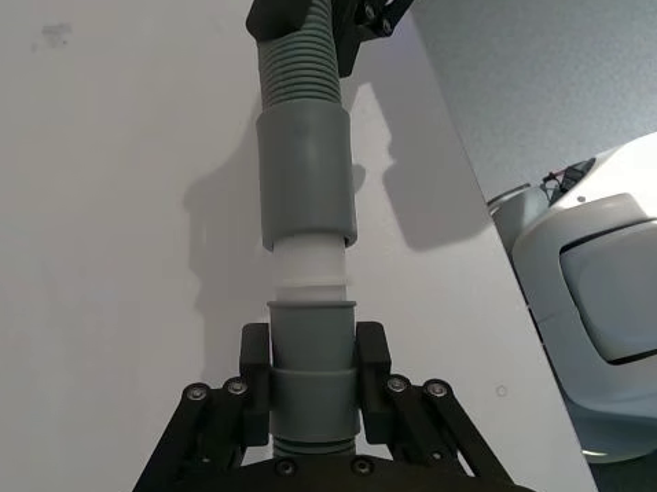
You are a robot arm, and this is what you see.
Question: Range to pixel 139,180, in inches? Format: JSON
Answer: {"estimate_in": 10.7}

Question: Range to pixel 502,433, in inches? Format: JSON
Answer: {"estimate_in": 9.8}

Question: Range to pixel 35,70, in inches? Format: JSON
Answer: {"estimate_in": 11.2}

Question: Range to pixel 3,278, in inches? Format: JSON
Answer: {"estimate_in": 9.9}

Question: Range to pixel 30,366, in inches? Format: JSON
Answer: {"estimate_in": 9.5}

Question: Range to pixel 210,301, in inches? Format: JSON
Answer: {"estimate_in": 10.1}

